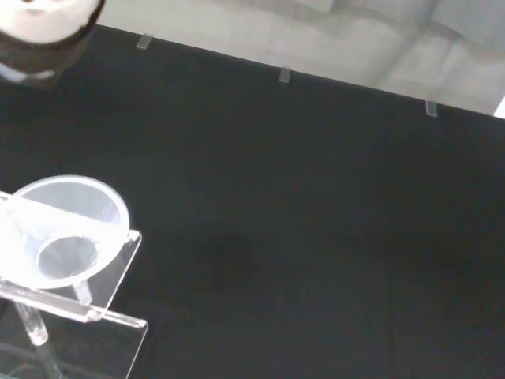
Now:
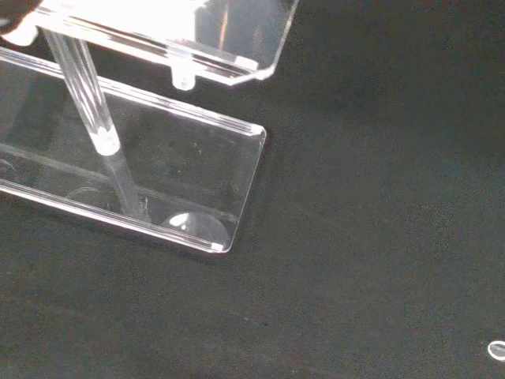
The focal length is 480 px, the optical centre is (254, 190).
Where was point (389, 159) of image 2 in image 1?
[231, 339]
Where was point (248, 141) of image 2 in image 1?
[135, 331]
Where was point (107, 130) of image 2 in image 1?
[40, 329]
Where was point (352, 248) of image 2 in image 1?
out of view
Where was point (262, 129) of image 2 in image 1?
[145, 323]
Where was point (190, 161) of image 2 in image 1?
[95, 346]
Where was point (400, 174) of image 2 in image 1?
[237, 349]
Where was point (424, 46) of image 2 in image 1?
[260, 261]
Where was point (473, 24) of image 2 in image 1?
[293, 245]
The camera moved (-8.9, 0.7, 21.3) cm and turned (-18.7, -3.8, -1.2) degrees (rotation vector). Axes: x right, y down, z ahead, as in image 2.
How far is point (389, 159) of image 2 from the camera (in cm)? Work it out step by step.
Same point in image 1: (231, 339)
Lens distortion: small
Without the rotation = (231, 339) rotated by (18.7, 3.8, 1.2) degrees = (262, 178)
Shift in x = 262 - 389 = -127 px
Pixels from centre = 262 - 254 = 8 px
Depth = (focal length × move right - pixels from centre × move ahead) / shift = (480 × (-8.9) - 8 × 21.3) / (-127) = (-4272 - 170.4) / (-127) = -4442.4 / (-127) = 35.0 cm
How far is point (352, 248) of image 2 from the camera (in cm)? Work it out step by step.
Same point in image 1: out of view, so can't triangulate
Depth ≈ 32.4 cm
